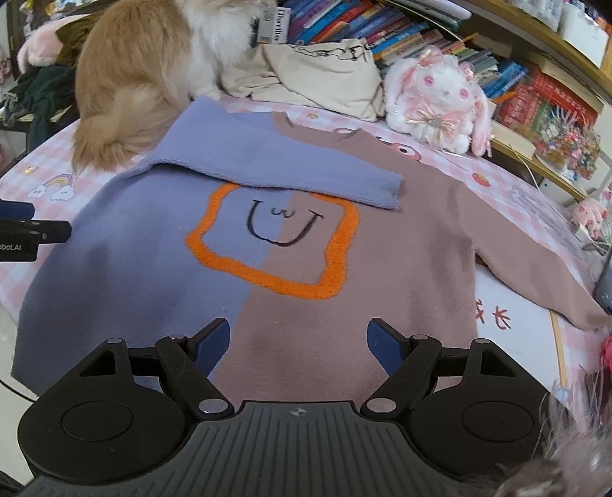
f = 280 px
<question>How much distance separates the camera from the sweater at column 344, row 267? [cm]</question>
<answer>23.2 cm.</answer>
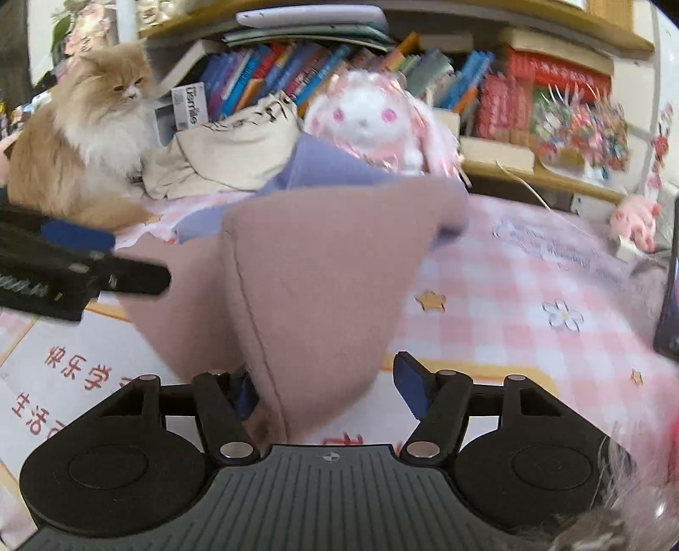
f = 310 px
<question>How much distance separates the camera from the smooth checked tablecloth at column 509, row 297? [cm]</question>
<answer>25.1 cm.</answer>
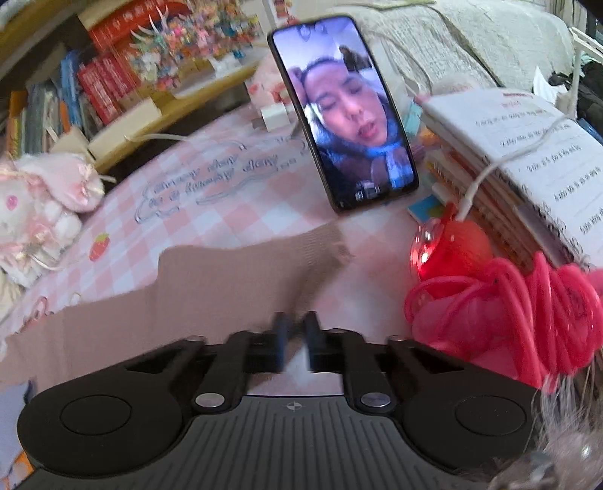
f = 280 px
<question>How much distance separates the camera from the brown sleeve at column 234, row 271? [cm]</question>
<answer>20.2 cm.</answer>
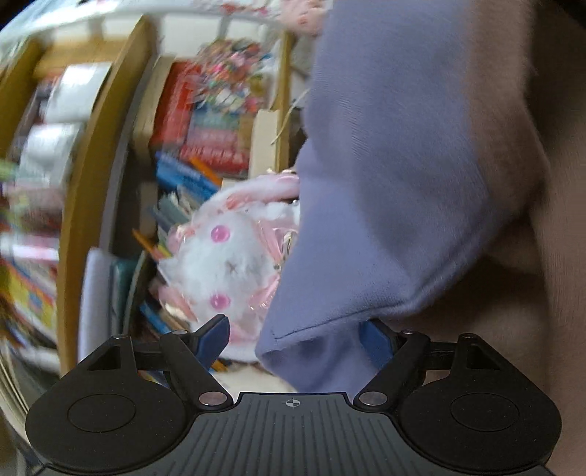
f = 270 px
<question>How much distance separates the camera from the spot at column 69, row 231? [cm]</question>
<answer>26.8 cm.</answer>
